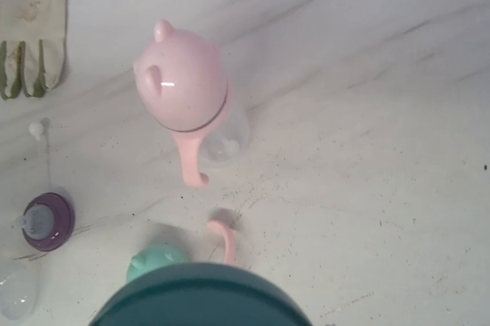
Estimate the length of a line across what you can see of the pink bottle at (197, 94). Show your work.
True span: about 6.2 cm
Edges: (155, 117), (227, 80)
Span in the image = sqrt((227 - 155)^2 + (117 - 80)^2) = 81 px
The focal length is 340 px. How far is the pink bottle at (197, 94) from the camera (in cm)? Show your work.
Depth = focal length * true span / span in the image = 340 * 6.2 / 81 = 26.0 cm
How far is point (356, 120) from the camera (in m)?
0.368
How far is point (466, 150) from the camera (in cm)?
33.4
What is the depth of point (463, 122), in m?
0.340
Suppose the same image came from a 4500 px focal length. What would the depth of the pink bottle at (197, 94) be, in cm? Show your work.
Depth = focal length * true span / span in the image = 4500 * 6.2 / 81 = 344.4 cm
